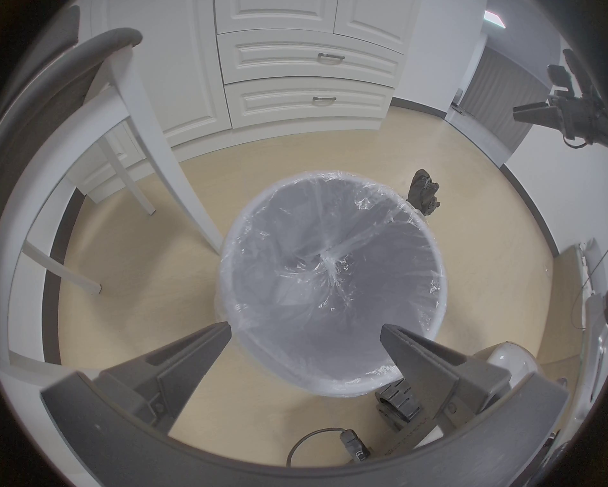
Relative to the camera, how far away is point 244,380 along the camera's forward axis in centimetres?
26.6

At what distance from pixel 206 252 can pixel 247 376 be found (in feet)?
1.020

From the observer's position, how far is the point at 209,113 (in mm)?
467

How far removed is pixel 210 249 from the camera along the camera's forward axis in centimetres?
39.9

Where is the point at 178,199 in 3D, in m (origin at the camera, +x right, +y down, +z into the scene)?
(-0.176, -0.063, 0.195)

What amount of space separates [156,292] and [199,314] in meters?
0.146

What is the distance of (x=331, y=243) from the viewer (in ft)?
0.848

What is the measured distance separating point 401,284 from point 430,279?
40 mm

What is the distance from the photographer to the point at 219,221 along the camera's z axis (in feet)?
1.452

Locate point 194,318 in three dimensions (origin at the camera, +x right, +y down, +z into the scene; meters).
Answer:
(-0.249, 0.170, 0.314)

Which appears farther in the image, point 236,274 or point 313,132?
point 313,132

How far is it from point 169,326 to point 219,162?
58.7 cm

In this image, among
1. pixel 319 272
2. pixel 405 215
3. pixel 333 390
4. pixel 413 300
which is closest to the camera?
pixel 333 390

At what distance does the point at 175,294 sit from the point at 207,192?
13.28 inches

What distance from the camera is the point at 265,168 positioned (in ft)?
1.857

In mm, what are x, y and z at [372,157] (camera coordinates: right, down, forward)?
(301, -378, 651)

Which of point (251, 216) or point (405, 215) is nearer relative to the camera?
point (251, 216)

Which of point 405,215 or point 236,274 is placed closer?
point 236,274

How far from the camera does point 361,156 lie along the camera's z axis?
64.6 cm

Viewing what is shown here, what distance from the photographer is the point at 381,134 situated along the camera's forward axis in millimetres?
789

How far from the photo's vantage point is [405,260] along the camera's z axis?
0.194 m

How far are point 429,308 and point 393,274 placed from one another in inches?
2.94

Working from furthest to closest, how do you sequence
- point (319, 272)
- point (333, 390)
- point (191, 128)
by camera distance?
point (191, 128) > point (319, 272) > point (333, 390)
